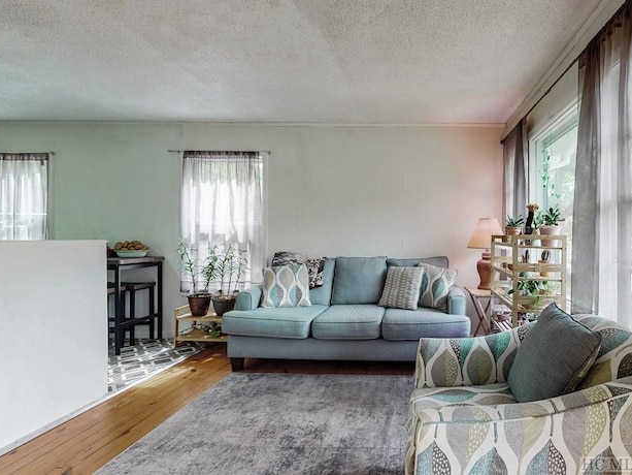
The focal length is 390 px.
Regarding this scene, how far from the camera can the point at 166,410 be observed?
262 centimetres

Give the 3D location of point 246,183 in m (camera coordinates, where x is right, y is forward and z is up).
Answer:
(-0.79, 4.52, 0.62)

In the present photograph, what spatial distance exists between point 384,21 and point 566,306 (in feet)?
7.48

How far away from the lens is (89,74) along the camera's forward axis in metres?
3.24

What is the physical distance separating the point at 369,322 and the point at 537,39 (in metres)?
2.33

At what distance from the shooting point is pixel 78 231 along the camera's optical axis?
4.68m

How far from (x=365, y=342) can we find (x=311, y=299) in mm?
857

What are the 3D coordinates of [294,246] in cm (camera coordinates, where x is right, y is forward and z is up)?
(-25, 455, -10)

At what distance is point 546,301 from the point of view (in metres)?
2.65

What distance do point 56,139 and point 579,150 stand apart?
17.1ft

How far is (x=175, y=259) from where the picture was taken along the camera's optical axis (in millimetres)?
4604

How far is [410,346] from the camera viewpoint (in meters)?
3.26

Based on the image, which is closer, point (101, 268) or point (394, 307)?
point (101, 268)

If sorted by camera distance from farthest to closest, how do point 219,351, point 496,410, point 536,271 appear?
1. point 219,351
2. point 536,271
3. point 496,410

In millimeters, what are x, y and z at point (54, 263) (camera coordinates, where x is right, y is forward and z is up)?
(-1655, 2497, -166)

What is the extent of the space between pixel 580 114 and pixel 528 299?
47.6 inches

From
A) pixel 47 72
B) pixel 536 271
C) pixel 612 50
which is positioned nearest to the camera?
pixel 612 50

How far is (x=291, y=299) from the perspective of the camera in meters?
3.78

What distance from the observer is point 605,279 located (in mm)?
2020

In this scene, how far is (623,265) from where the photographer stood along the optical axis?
1830 millimetres

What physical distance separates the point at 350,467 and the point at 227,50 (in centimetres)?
267

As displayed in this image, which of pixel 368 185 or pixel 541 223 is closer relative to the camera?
pixel 541 223

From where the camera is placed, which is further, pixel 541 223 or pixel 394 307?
pixel 394 307
